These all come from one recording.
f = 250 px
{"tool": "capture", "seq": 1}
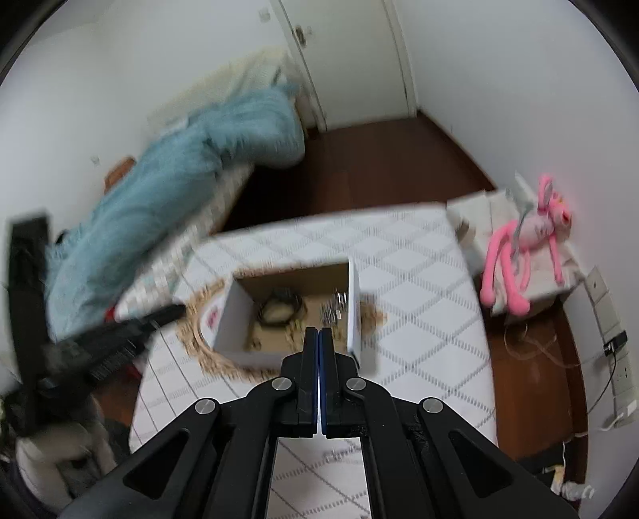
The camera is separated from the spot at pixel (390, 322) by 0.31 metres.
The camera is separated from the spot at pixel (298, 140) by 1.27 metres.
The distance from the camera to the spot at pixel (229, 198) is 0.76 metres.
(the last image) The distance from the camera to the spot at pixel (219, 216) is 0.70 metres.
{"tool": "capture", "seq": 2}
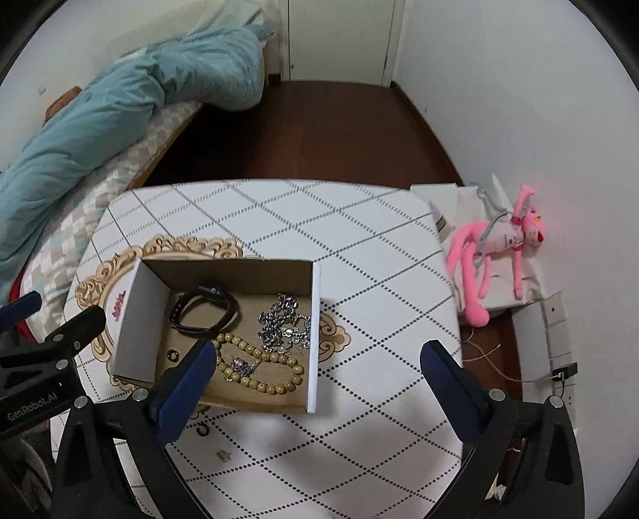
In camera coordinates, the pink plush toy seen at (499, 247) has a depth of 0.55 metres.
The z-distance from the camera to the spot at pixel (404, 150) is 1.13 metres.
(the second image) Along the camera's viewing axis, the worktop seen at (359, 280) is 0.27 metres out.
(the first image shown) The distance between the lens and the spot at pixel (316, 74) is 1.58 metres.
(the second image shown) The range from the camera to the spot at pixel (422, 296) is 0.26 metres.
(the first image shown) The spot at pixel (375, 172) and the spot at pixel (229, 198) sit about 0.92 metres from each other.
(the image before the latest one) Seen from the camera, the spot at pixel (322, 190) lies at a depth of 1.35 metres.
